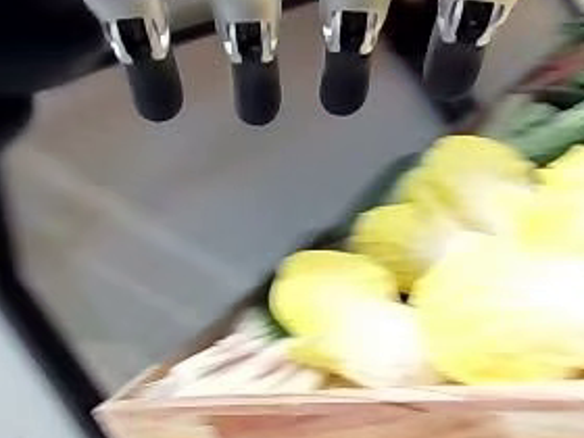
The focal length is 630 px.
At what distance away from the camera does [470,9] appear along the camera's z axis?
14.7 centimetres

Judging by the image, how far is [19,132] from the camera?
81mm

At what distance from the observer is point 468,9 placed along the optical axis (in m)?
0.147

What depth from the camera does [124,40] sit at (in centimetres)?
14.9

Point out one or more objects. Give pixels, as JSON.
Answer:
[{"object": "cabbages", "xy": [534, 299]}]

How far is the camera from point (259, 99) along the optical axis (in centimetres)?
20.8
